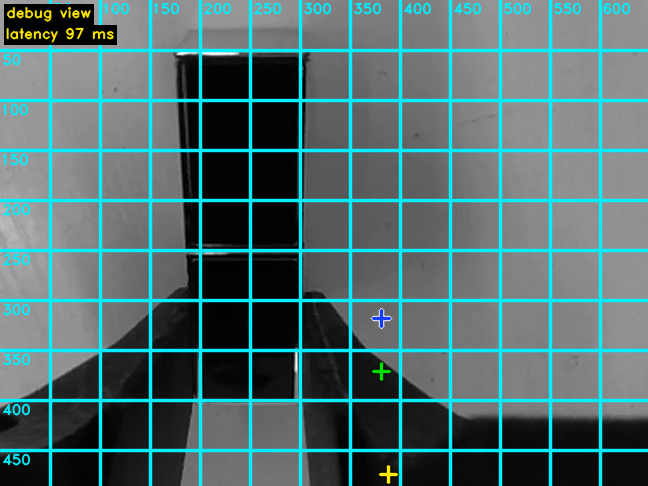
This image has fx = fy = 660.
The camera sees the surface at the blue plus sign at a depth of 15.9 cm.
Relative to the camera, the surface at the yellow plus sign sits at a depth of 4.4 cm.
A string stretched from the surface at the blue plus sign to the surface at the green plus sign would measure 6.3 cm.
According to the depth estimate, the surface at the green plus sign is 9.7 cm from the camera.
